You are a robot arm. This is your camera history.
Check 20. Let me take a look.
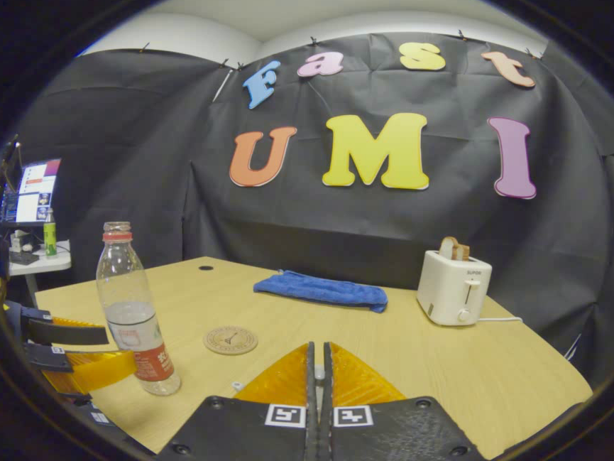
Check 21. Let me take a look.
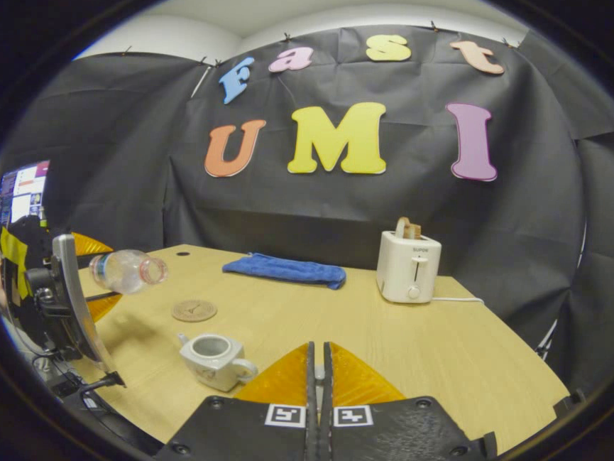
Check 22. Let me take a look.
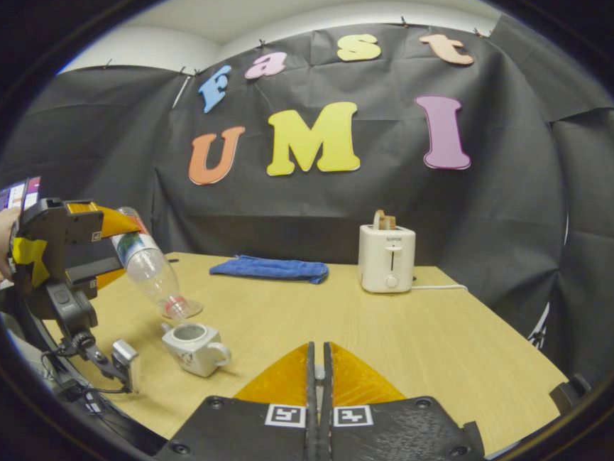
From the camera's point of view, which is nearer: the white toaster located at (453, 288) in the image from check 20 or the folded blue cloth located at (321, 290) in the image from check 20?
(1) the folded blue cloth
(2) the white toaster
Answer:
(2)
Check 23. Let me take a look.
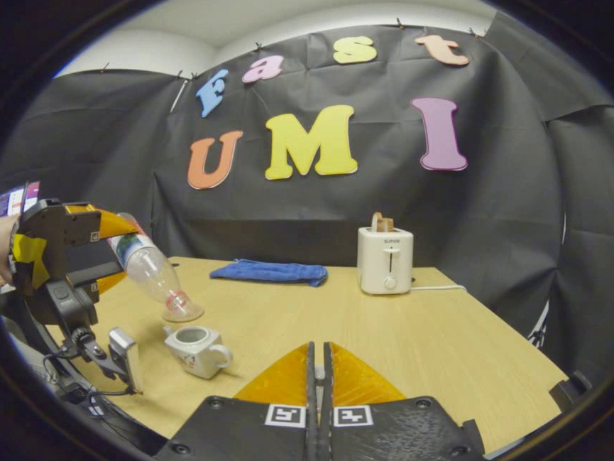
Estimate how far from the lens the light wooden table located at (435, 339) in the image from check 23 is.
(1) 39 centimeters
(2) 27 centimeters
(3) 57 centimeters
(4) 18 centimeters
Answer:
(2)
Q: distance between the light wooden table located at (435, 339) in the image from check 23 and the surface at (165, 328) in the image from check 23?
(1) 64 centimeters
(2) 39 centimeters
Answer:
(2)
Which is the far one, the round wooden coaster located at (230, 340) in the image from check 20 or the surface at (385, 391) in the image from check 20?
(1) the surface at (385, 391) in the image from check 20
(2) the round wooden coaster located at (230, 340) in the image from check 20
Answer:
(2)
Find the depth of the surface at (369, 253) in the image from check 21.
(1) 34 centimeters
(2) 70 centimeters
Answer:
(2)
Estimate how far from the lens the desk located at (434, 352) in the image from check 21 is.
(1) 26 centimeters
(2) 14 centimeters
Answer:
(1)
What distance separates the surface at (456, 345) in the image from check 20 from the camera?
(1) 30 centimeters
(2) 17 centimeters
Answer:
(1)
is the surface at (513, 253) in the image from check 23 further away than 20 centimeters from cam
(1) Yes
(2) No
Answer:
(1)
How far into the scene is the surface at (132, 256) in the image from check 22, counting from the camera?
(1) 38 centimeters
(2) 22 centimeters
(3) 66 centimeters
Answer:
(2)
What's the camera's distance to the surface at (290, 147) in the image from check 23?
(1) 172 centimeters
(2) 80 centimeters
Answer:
(2)
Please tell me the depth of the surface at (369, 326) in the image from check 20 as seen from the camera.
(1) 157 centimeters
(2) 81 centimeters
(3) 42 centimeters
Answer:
(3)
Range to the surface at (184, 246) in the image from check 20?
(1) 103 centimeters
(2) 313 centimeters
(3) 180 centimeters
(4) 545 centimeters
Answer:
(1)
